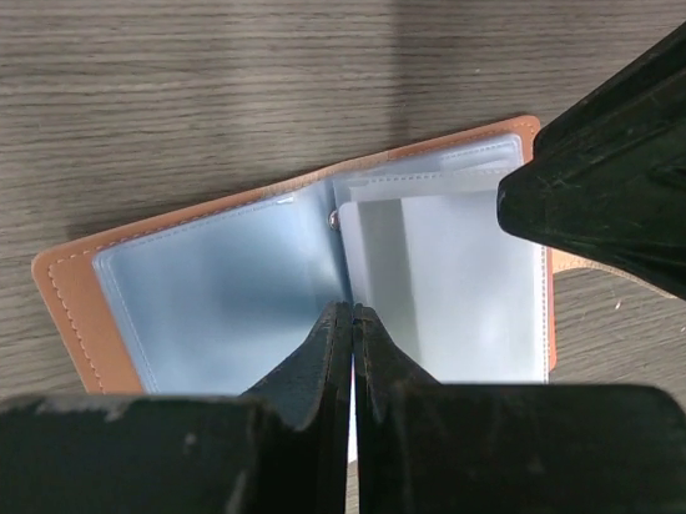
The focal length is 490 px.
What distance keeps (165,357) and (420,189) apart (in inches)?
3.57

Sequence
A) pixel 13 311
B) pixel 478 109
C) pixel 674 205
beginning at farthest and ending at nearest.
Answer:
pixel 478 109 → pixel 13 311 → pixel 674 205

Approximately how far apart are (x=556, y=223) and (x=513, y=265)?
6.0 centimetres

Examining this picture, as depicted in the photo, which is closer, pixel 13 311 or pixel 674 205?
pixel 674 205

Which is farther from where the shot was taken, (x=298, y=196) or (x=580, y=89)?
(x=580, y=89)

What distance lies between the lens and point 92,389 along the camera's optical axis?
0.142 m

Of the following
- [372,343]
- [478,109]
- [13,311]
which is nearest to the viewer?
[372,343]

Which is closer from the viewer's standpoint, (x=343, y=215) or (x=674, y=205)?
(x=674, y=205)

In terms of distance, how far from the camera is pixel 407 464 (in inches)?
1.27

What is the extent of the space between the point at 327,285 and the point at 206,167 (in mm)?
49

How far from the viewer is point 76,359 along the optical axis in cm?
13.9

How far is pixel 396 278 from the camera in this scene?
0.498 feet

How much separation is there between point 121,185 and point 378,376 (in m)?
0.089

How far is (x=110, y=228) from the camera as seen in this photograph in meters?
0.135

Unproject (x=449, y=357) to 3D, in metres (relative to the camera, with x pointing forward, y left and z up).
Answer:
(0.164, -0.036, -0.034)

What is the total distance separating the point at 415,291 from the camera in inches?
6.08

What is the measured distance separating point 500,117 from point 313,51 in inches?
2.67

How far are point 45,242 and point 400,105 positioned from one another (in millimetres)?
108

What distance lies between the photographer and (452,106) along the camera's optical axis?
0.518 feet

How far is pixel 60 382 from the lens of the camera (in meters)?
0.140

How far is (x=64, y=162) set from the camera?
0.127 meters

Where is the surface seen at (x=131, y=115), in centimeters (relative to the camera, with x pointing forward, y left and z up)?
(12.9, 5.5, 3.7)

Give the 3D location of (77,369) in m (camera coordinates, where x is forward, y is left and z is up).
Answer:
(0.139, 0.074, -0.032)
